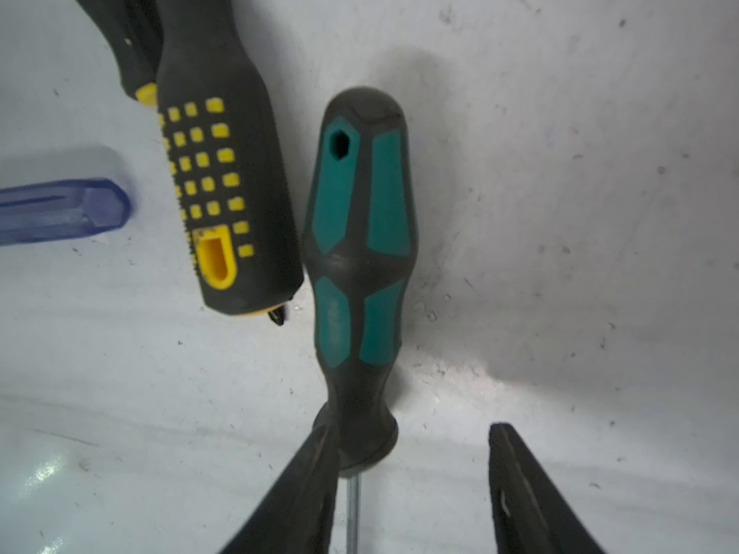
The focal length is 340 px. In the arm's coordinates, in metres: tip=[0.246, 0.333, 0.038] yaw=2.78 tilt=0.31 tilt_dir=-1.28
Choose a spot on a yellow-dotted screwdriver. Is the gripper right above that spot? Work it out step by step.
Yellow-dotted screwdriver: pixel (223, 194)
Where the gripper would land: (429, 394)
Gap right in the image ≈ -0.047 m
Gap up in the image ≈ 0.063 m
Image right, in the arm's axes = (cos(yaw), sin(yaw)) = (cos(2.78), sin(2.78)) = (-0.935, 0.354)
Image up, in the arm's axes = (-sin(yaw), cos(yaw)) = (-0.354, -0.935)
Move = gap right × image right + gap up × image up = -0.047 × (-0.935, 0.354) + 0.063 × (-0.354, -0.935) = (0.022, -0.076) m
Goal = tip + move = (0.246, 0.333) + (0.022, -0.076) = (0.268, 0.257) m
Length of the move = √(0.022² + (-0.076)²) = 0.079 m
Lined up (within 0.02 m)? 0.079 ≥ 0.02, so no
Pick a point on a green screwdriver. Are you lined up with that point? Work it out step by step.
Green screwdriver: pixel (360, 238)
Where the gripper would land: (429, 394)
Gap right in the image ≈ -0.012 m
Gap up in the image ≈ 0.055 m
Image right, in the arm's axes = (cos(yaw), sin(yaw)) = (cos(2.78), sin(2.78)) = (-0.935, 0.354)
Image up, in the arm's axes = (-sin(yaw), cos(yaw)) = (-0.354, -0.935)
Move = gap right × image right + gap up × image up = -0.012 × (-0.935, 0.354) + 0.055 × (-0.354, -0.935) = (-0.008, -0.056) m
Goal = tip + move = (0.246, 0.333) + (-0.008, -0.056) = (0.238, 0.277) m
Length of the move = √((-0.008)² + (-0.056)²) = 0.057 m
Lined up (within 0.02 m)? 0.057 ≥ 0.02, so no
